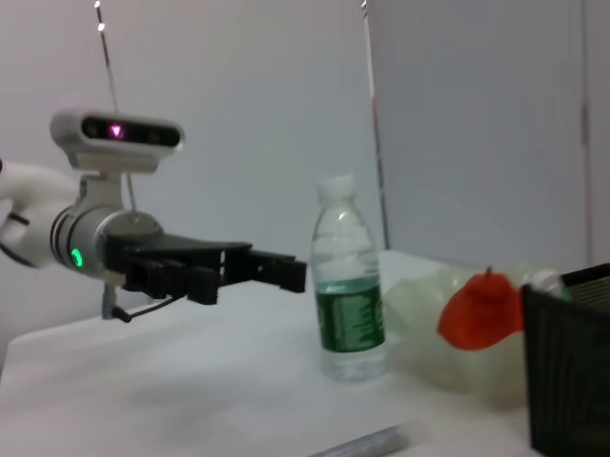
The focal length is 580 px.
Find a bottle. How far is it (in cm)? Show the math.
Pixel: (344, 256)
Opposite edges: (334, 177), (357, 381)
Size in the image = sqrt((357 - 334)^2 + (381 - 177)^2) = 205 px
Real size: about 18.0 cm
Depth = focal length * real size / size in the image = 580 * 18.0 / 205 = 50.9 cm
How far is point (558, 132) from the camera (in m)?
0.645
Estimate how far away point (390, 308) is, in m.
0.525
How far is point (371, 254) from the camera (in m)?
0.500
